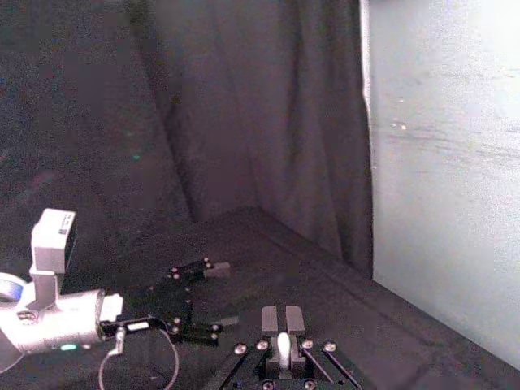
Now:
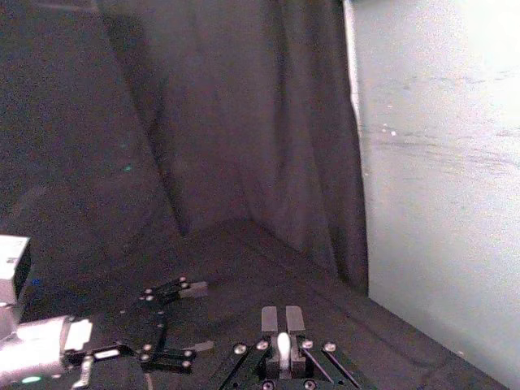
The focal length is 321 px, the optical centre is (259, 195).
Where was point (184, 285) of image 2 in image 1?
[208, 265]
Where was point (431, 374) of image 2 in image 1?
[440, 352]
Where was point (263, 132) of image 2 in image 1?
[275, 123]
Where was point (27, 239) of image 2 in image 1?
[74, 213]
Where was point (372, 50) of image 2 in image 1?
[385, 45]
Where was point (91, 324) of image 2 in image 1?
[122, 298]
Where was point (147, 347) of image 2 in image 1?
[177, 320]
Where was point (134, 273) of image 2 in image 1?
[149, 257]
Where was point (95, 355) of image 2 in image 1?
[127, 326]
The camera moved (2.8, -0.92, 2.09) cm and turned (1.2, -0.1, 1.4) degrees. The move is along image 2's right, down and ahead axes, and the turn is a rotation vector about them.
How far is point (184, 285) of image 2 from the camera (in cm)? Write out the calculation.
In image 1: (208, 265)
Lens distortion: small
With the camera's turn undone = (208, 265) rotated by (-1.2, 0.1, -1.4) degrees = (210, 273)
Disparity in x = 210 - 184 = 26 px
Pixels from centre = 210 - 259 = -49 px
Depth = (focal length * move right - pixels from centre * move ahead) / disparity = (321 * 2.8 - (-49) * 2.09) / 26 = (898.8 - (-102.41)) / 26 = 1001.21 / 26 = 38.5 cm
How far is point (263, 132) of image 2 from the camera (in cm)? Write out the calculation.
In image 1: (275, 123)
Lens distortion: small
With the camera's turn undone = (275, 123) rotated by (-1.2, 0.1, -1.4) degrees = (274, 130)
Disparity in x = 274 - 263 = 11 px
Pixels from centre = 274 - 259 = 15 px
Depth = (focal length * move right - pixels from centre * move ahead) / disparity = (321 * 2.8 - 15 * 2.09) / 11 = (898.8 - 31.35) / 11 = 867.45 / 11 = 78.9 cm
